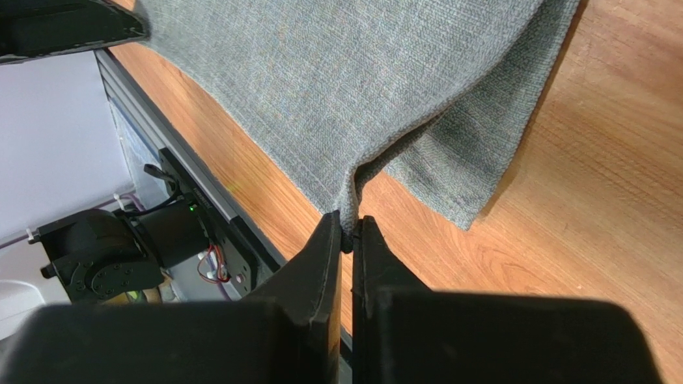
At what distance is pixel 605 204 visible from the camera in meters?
0.131

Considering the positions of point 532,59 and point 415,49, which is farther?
point 415,49

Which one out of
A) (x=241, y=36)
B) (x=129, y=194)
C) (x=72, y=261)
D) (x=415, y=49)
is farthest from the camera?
(x=129, y=194)

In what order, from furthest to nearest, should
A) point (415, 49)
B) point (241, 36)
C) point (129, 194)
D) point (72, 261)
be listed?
point (129, 194) → point (72, 261) → point (241, 36) → point (415, 49)

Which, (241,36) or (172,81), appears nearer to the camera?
(241,36)

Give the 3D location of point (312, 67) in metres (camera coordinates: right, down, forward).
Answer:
(-0.014, -0.059, 0.196)

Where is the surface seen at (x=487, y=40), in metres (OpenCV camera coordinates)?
(0.047, -0.048, 0.131)

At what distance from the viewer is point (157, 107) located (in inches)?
18.26

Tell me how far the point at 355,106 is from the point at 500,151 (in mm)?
67

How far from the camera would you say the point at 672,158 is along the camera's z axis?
111 mm

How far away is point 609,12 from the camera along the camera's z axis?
0.107 metres

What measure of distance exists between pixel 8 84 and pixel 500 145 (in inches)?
25.36

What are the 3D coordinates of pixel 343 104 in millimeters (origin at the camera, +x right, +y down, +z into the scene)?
(1, -40, 191)

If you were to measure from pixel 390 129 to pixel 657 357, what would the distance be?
12.2 cm

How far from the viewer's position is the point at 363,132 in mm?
188

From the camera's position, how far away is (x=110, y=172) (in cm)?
73.5

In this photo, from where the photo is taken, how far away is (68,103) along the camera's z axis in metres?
0.610

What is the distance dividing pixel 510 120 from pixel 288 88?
0.114m

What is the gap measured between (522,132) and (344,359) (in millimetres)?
93

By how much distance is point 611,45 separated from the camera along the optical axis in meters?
0.111

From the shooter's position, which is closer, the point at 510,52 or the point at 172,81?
the point at 510,52

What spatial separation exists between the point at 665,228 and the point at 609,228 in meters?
0.015

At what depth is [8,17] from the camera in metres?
0.226
